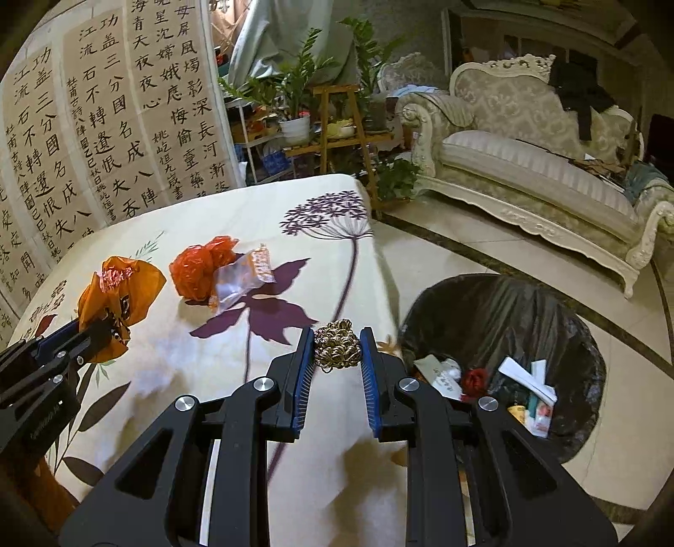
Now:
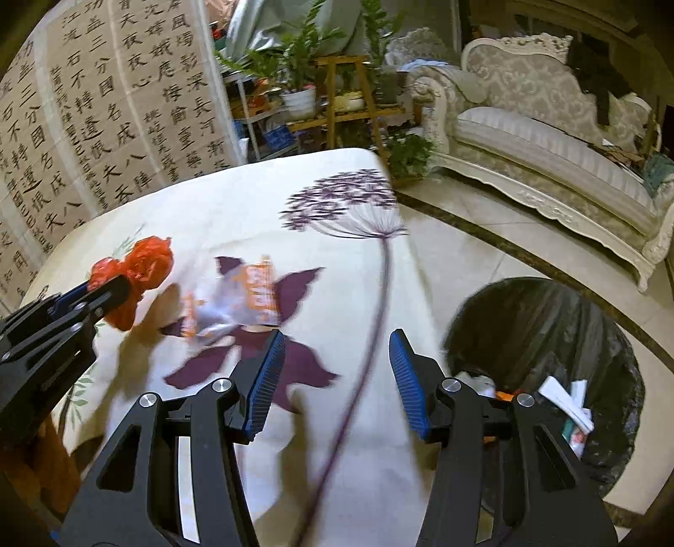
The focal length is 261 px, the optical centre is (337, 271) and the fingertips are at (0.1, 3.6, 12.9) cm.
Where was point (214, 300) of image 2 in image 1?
[229, 277]
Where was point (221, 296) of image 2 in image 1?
[233, 270]
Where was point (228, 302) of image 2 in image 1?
[238, 275]
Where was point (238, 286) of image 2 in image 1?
[245, 263]
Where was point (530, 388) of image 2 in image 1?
[491, 369]
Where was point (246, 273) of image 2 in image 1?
[251, 255]
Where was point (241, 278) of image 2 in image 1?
[247, 258]
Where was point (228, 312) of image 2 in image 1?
[239, 284]
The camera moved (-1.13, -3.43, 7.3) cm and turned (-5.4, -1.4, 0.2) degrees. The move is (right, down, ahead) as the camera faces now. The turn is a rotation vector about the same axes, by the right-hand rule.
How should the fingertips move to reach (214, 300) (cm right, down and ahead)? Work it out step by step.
In image 1: (229, 277)
Lens distortion: small
With the camera's turn undone = (229, 277) rotated by (5.4, 1.4, -0.2) degrees = (236, 253)
Disparity in y = 253 - 300 = -47 px
Pixels from centre = 253 - 271 = -18 px
Depth = (focal length * move down - pixels from centre * move ahead) / disparity = (261 * (-3.43) - (-18) * 7.3) / (-47) = (-895.23 - (-131.4)) / (-47) = -763.83 / (-47) = 16.3 cm
Right of the camera ~ -8.4 cm
Down from the camera ~ 2.0 cm
Offset = (right, down, depth) - fingertips = (-8.4, 2.0, 16.3) - (0.1, 3.6, 12.9) = (-8.5, -1.6, 3.4) cm
Between the fingers? no
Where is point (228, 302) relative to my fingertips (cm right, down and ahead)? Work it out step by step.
In image 1: (238, 275)
Lens distortion: small
With the camera's turn undone = (238, 275) rotated by (5.4, 1.4, -0.2) degrees = (245, 251)
Disparity in y = 251 - 302 = -51 px
Pixels from centre = 251 - 271 = -20 px
Depth = (focal length * move down - pixels from centre * move ahead) / disparity = (261 * (-3.43) - (-20) * 7.3) / (-51) = (-895.23 - (-146)) / (-51) = -749.23 / (-51) = 14.7 cm
Right of the camera ~ -6.6 cm
Down from the camera ~ 1.9 cm
Offset = (right, down, depth) - fingertips = (-6.6, 1.9, 14.7) - (0.1, 3.6, 12.9) = (-6.7, -1.7, 1.8) cm
Between the fingers? no
